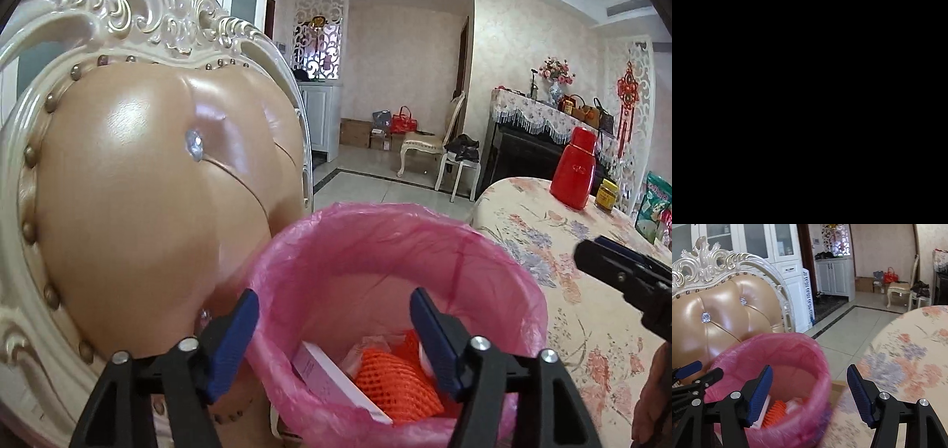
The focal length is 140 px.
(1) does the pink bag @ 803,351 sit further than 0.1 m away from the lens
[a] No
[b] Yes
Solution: [b]
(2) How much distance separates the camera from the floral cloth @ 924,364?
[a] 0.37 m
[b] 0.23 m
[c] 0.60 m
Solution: [b]
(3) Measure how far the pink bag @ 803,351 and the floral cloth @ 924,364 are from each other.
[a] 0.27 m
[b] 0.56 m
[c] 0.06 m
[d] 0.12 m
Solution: [a]
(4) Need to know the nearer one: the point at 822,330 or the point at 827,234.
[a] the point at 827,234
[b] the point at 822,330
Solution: [b]
